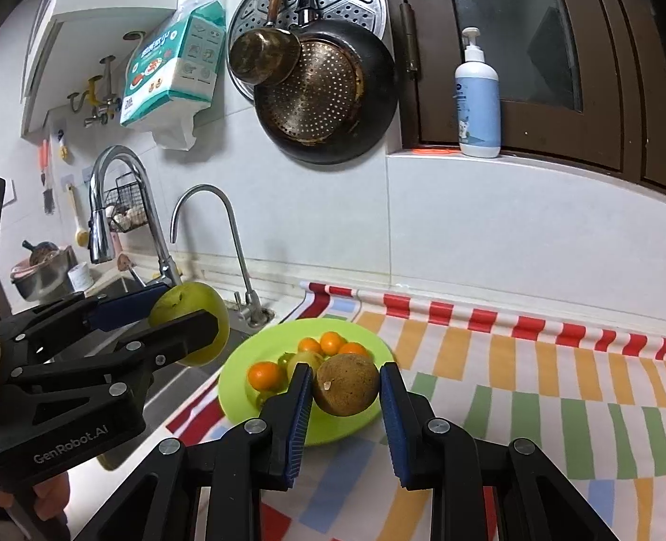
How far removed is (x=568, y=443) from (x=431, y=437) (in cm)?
29.3

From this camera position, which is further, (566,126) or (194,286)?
(566,126)

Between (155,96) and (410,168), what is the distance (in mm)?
434

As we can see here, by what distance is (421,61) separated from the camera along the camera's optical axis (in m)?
0.35

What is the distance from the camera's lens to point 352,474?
0.737 ft

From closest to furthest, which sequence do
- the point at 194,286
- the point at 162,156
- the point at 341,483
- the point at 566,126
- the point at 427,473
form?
the point at 427,473 < the point at 194,286 < the point at 341,483 < the point at 566,126 < the point at 162,156

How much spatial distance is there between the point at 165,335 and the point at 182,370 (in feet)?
1.19

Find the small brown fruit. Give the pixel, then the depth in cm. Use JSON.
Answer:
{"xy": [347, 385], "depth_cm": 11.0}

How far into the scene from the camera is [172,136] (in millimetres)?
480

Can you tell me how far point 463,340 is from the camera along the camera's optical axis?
0.38 metres

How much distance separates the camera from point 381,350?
358mm

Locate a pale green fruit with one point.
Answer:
[305, 360]

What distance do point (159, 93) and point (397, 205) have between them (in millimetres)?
432

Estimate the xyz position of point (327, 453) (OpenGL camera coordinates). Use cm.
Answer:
(-0.8, -18.1, -24.9)

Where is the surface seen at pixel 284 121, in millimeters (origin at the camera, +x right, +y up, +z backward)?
(-71, 214, -376)

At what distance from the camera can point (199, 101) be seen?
402 mm

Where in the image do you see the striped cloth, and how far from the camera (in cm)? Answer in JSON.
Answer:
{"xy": [554, 393], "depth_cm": 25.8}

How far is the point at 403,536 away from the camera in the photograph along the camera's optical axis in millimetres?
159

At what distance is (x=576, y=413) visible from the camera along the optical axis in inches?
8.69

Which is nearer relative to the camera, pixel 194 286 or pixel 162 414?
pixel 194 286
